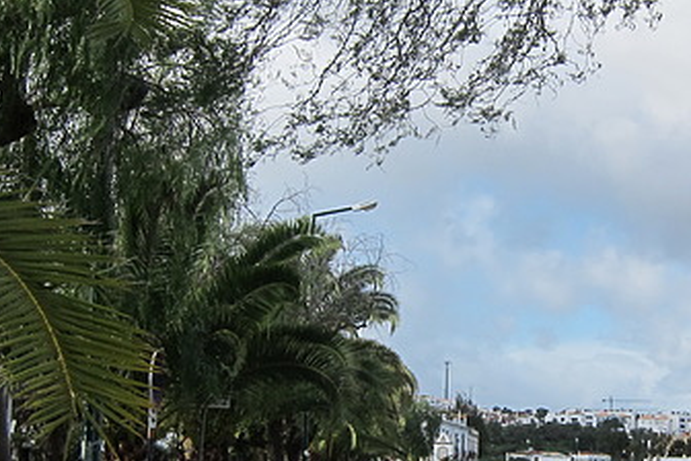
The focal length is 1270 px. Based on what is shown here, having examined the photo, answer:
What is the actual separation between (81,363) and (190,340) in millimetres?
14272

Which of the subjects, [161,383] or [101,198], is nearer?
[101,198]

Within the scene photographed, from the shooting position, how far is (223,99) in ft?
41.1

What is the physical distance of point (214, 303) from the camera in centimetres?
1921

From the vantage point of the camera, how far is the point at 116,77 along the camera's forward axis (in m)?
10.7

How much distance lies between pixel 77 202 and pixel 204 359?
25.8ft

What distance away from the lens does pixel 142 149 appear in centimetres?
1339

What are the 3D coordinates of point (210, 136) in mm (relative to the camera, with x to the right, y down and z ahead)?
(-1379, -965, 13724)

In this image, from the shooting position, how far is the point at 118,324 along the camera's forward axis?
519 centimetres

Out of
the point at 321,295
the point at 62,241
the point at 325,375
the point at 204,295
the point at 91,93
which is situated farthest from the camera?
the point at 321,295

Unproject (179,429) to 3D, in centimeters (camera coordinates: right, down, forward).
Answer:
(-287, 350, 2278)

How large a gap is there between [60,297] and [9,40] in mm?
5771

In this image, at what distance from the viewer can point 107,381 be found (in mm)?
5195

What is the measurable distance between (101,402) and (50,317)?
422 mm

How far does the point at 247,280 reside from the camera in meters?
19.5

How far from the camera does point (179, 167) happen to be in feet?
47.4

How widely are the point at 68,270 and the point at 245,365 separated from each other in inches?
667

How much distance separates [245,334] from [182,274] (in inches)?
102

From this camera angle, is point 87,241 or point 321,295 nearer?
point 87,241

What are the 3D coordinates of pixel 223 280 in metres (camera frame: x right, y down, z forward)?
(-1.78, 0.76, 19.26)

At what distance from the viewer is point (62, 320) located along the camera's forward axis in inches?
198

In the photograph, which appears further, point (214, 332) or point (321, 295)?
point (321, 295)

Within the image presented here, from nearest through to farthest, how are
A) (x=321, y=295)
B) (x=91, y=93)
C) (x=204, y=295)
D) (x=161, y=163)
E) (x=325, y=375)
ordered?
1. (x=91, y=93)
2. (x=161, y=163)
3. (x=204, y=295)
4. (x=325, y=375)
5. (x=321, y=295)
